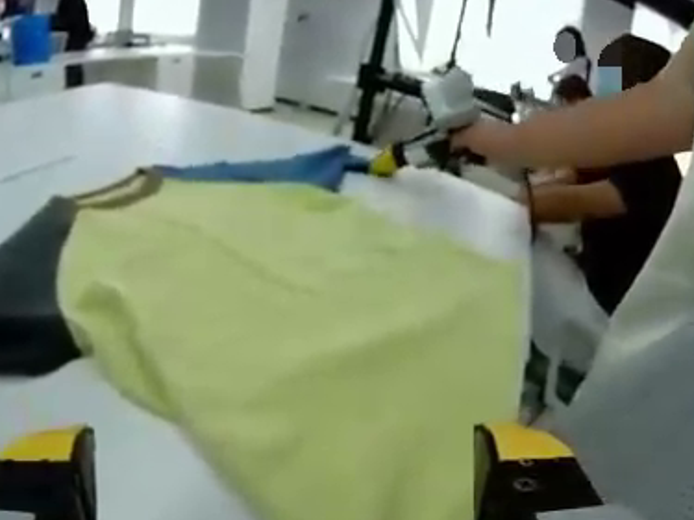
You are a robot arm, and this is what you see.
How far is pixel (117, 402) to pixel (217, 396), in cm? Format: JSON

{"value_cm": 5.4}

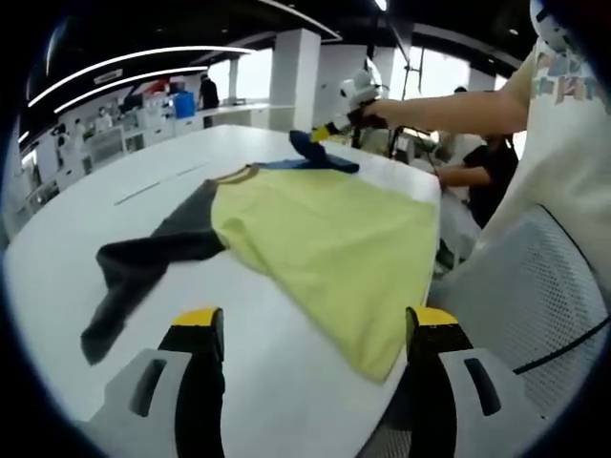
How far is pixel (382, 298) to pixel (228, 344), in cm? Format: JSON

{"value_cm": 15.8}

